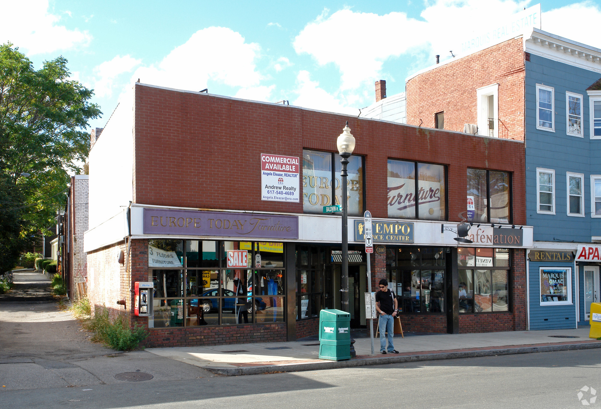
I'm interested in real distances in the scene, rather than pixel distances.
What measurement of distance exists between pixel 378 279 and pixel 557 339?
6062mm

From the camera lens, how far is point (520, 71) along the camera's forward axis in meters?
20.7

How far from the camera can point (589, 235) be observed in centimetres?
2253

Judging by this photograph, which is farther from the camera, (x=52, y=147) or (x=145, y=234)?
(x=52, y=147)

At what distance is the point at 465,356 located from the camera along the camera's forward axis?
45.6 ft

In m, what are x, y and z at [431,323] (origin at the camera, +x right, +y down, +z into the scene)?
(4.64, 4.20, 18.88)

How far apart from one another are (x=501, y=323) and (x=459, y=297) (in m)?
2.29

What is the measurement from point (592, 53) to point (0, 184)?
28.0m

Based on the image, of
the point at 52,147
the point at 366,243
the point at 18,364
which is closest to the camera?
the point at 18,364

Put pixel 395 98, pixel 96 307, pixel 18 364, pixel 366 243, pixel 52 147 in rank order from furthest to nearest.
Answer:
pixel 52 147 > pixel 395 98 > pixel 96 307 > pixel 366 243 > pixel 18 364

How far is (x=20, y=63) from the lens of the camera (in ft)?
113

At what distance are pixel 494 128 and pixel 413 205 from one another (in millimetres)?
5911

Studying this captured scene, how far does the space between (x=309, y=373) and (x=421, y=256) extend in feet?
30.6

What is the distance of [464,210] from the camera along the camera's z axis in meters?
19.4

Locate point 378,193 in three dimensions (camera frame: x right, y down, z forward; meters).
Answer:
(2.57, -0.37, 17.61)

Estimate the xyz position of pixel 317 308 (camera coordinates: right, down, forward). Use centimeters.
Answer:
(54, 336, 1736)

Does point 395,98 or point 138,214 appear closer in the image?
point 138,214

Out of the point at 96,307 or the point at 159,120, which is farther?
the point at 96,307

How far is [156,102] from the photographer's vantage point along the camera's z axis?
14.1m

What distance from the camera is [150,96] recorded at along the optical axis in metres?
14.0

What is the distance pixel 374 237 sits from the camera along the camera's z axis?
17.1 meters

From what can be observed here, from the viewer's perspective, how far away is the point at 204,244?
14.5 metres

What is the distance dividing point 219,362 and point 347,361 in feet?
9.41
